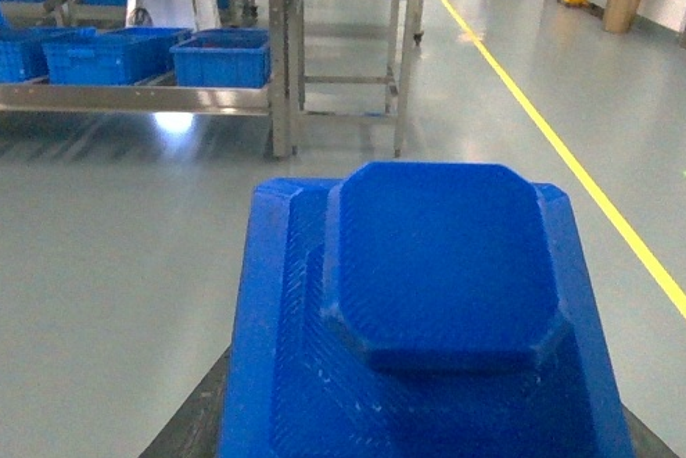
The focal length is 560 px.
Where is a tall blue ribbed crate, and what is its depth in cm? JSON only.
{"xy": [423, 392], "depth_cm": 6.2}
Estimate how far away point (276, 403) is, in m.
0.061
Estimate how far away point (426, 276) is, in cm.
6.2
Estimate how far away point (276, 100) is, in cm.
232.7
